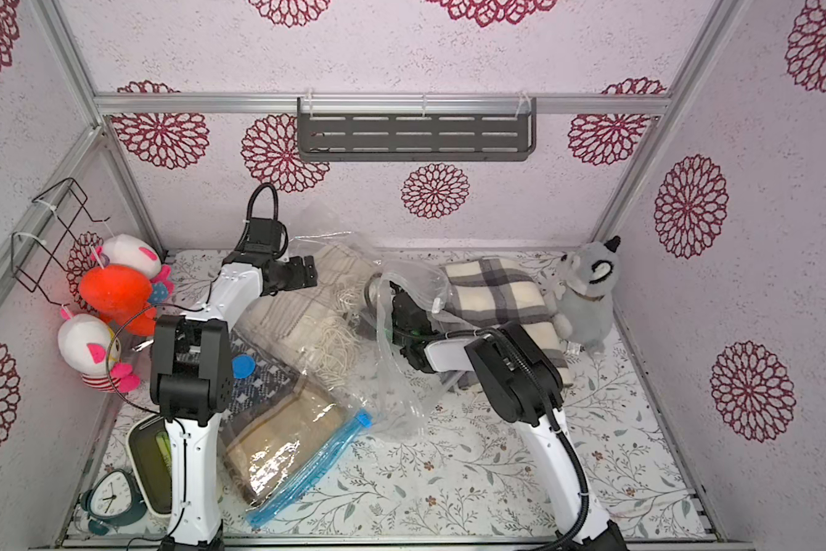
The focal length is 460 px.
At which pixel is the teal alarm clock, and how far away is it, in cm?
(117, 499), 79.6 cm
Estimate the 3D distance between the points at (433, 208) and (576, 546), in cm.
80.3
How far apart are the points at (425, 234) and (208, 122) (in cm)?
60.9
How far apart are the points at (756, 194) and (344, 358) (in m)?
0.796
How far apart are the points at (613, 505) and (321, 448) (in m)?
0.539
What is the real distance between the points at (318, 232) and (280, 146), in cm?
26.3
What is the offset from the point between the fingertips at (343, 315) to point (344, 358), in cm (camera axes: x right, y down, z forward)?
0.6, 8.9, -7.0
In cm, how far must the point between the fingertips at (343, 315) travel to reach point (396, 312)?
19.3
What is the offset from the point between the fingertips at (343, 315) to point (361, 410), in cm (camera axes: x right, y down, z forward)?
4.2, 17.9, -16.5
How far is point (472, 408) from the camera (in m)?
0.950
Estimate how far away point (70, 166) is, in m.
0.869
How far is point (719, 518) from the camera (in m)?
0.860
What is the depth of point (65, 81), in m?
0.882
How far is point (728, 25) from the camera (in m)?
0.819
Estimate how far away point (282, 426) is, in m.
0.862
